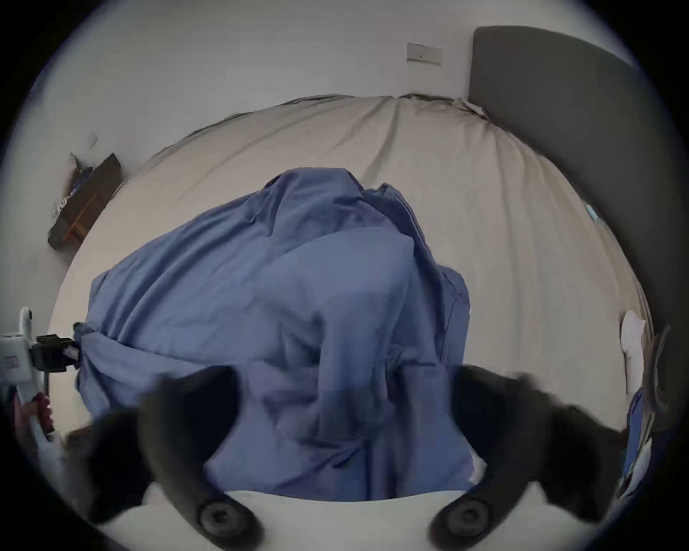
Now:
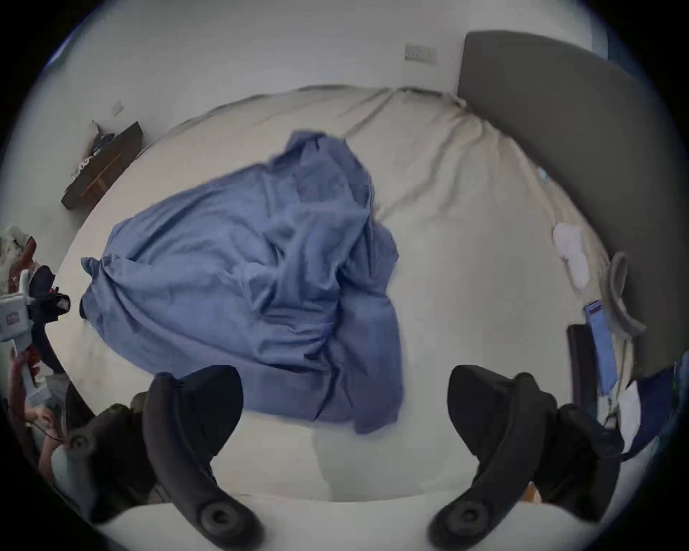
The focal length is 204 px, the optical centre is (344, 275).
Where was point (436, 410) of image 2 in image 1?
out of view
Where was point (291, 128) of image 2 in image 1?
[272, 169]
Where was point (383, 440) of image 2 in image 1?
out of view
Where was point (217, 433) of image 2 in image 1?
on the gripper
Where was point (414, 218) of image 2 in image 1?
hidden
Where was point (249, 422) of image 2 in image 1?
out of view
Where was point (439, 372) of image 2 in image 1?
out of view
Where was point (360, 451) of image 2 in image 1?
out of view
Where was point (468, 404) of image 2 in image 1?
on the gripper
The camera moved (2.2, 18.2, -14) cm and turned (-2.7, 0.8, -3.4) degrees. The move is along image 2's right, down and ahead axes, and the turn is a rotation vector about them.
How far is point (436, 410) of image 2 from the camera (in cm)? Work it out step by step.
In image 1: out of view, so can't triangulate
Depth: about 14.6 cm
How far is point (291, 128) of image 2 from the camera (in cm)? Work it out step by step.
In image 1: (272, 169)
Lens distortion: too large to triangulate
Depth: about 44.1 cm
